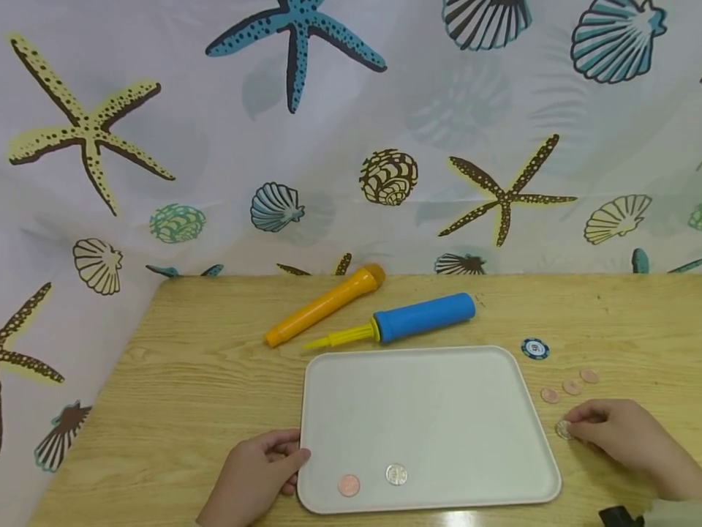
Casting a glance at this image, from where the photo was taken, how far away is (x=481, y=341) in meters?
0.601

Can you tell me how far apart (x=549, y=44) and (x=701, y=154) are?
0.289 meters

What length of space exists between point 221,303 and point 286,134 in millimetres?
357

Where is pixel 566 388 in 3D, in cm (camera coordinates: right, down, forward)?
(30.3, 19.4, 53.6)

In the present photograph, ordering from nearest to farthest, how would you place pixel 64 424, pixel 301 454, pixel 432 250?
pixel 301 454 < pixel 64 424 < pixel 432 250

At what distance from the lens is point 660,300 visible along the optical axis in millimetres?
643

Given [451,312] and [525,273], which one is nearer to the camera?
[451,312]

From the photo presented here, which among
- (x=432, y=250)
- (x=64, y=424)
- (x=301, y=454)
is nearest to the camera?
(x=301, y=454)

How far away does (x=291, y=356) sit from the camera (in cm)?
59.5

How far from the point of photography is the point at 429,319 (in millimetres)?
593

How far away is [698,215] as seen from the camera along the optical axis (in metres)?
0.585

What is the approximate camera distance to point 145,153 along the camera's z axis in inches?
20.68

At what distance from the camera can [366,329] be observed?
1.933ft

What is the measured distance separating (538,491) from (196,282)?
63.5cm

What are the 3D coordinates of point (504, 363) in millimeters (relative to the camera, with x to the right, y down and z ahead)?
(220, 158, 550)

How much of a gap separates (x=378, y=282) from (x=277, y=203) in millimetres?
228

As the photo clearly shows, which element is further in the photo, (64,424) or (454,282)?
(454,282)

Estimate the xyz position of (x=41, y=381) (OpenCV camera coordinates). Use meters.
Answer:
(-0.370, 0.157, 0.478)

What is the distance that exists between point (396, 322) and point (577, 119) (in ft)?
1.257

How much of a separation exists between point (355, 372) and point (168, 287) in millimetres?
405

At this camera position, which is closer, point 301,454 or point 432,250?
point 301,454

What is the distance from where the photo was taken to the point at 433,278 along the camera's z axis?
27.73 inches

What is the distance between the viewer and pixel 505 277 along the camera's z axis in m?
0.701
